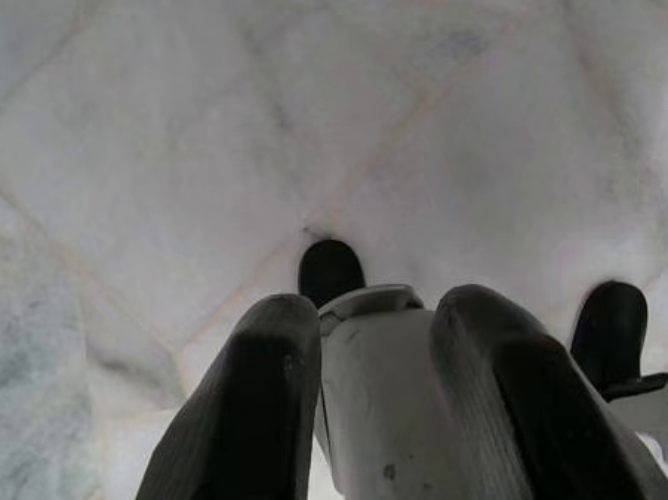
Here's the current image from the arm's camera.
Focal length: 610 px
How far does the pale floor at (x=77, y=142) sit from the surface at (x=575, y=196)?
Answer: 54.1 centimetres
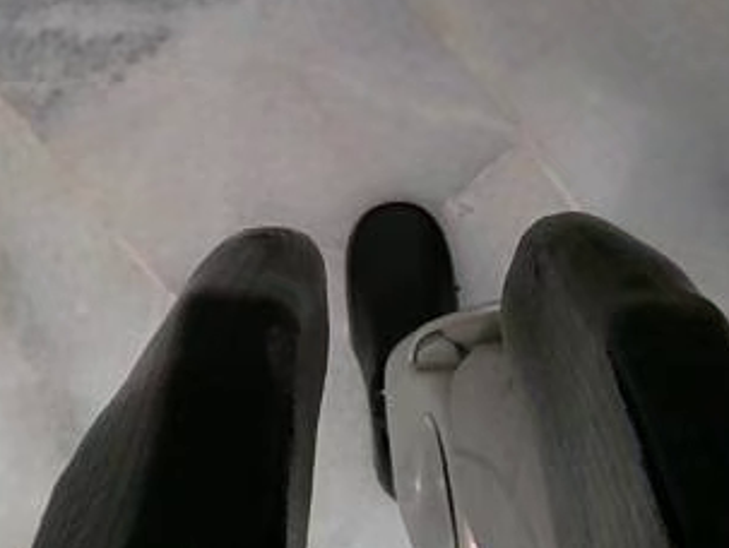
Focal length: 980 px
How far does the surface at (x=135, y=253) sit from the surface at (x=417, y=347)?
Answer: 33.3 centimetres
